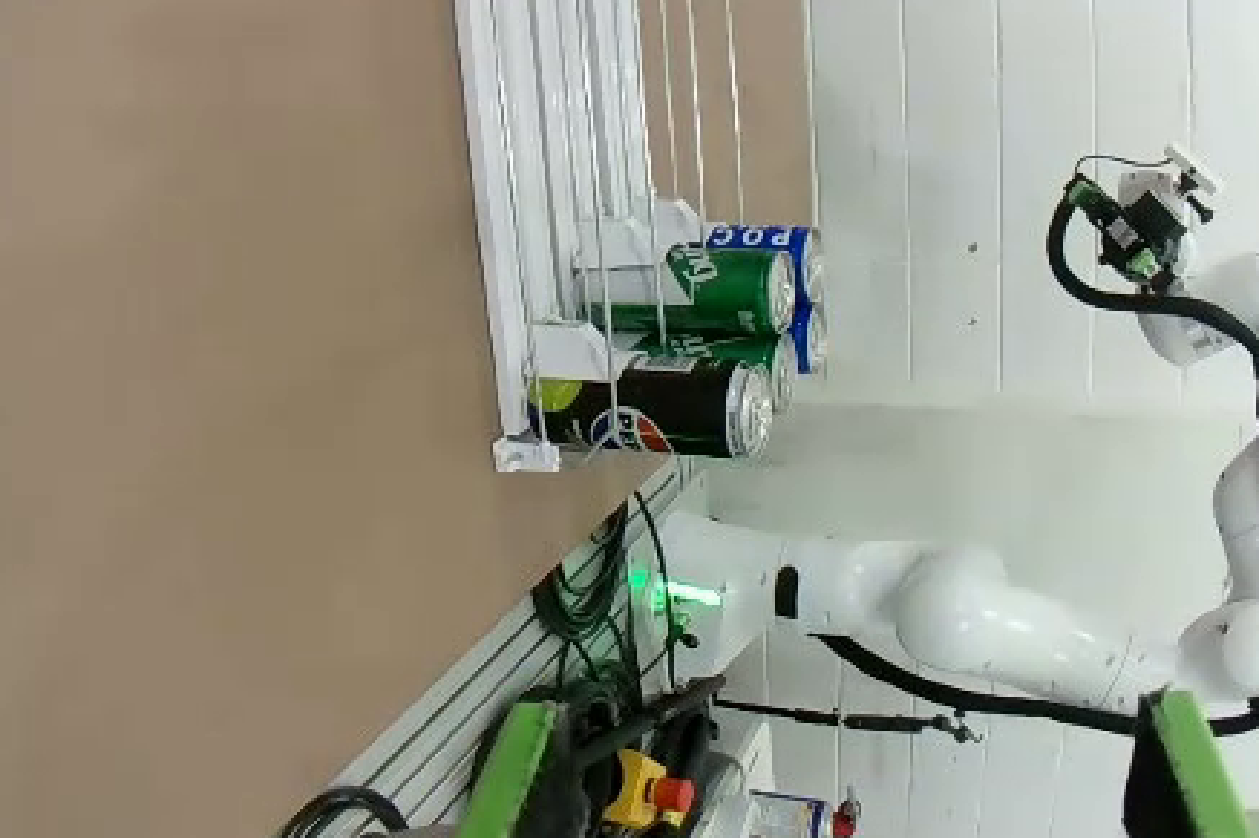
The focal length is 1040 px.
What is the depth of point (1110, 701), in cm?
96.1
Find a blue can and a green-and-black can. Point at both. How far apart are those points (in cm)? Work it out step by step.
Blue can: at (796, 237), depth ≈ 67.8 cm
Green-and-black can: at (718, 292), depth ≈ 62.3 cm
Gap across the image ≈ 6.7 cm
Depth gap = 67.8 − 62.3 = 5.5 cm
Total distance = √(gap across the image² + depth gap²) = √(6.7² + 5.5²) = 8.7 cm
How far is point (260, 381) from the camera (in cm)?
41.8
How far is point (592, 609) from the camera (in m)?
1.021
